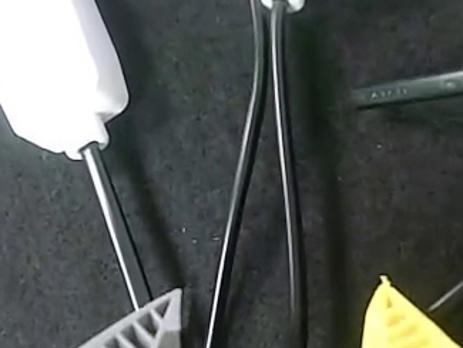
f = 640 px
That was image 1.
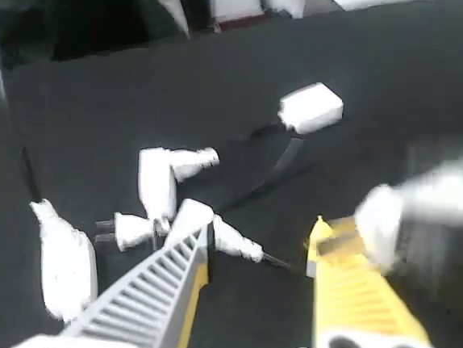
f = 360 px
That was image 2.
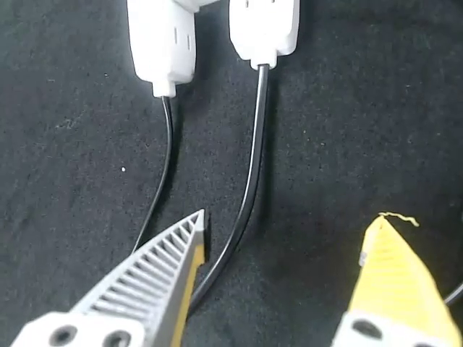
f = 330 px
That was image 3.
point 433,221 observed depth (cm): 12.8
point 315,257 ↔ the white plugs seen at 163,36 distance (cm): 12.1
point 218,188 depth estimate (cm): 15.9
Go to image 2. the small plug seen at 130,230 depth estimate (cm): 29.0
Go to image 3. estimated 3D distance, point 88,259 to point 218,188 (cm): 8.2
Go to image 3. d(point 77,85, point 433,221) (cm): 20.0
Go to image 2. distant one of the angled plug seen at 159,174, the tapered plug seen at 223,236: angled plug
